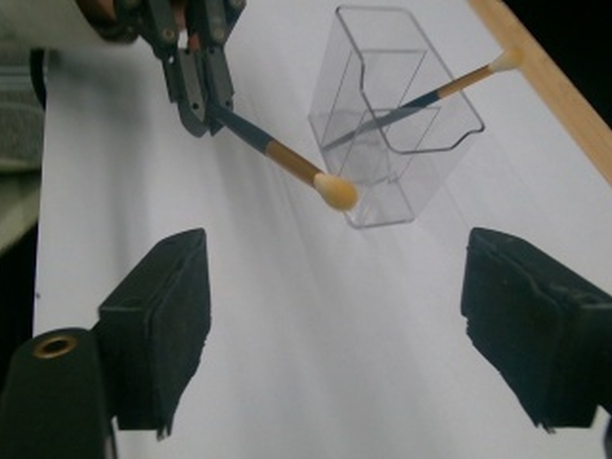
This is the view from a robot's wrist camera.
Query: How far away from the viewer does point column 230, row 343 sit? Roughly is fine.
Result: Approximately 25cm.
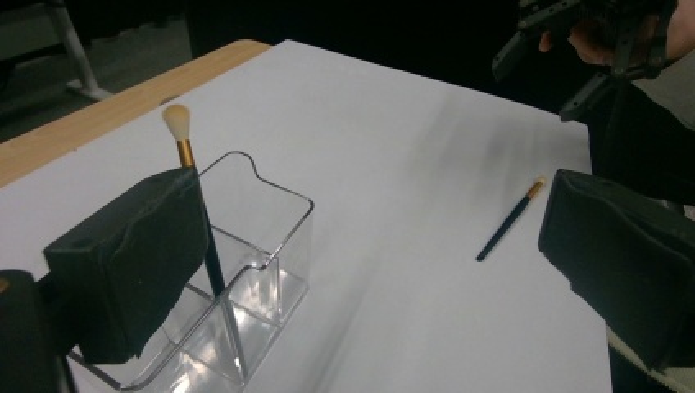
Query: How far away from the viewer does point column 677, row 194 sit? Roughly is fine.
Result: Approximately 41cm.
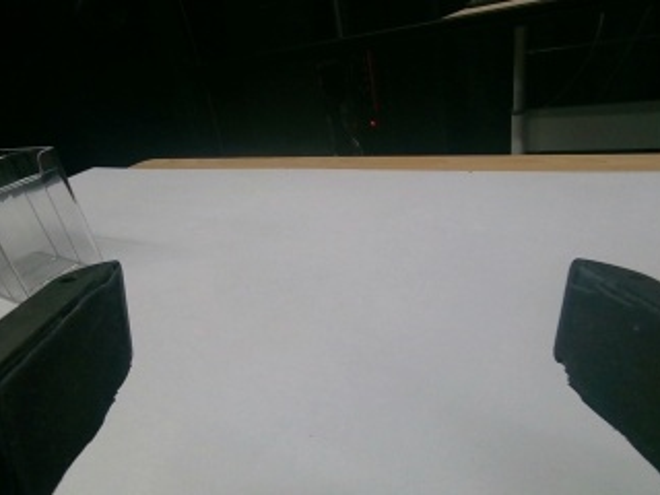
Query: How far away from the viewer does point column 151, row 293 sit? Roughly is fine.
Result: Approximately 30cm.
